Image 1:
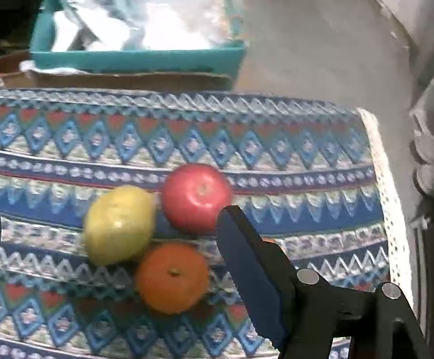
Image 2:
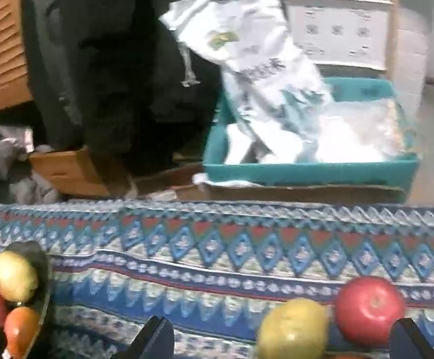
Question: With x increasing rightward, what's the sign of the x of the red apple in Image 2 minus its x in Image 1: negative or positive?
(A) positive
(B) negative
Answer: (A)

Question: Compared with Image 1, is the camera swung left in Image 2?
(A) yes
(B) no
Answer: (A)

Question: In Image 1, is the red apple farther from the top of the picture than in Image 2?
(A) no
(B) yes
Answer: (A)

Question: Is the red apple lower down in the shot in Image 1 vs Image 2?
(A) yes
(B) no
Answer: (B)

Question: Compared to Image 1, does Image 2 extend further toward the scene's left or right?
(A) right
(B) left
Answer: (B)

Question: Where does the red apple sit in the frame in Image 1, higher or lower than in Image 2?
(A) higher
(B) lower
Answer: (A)

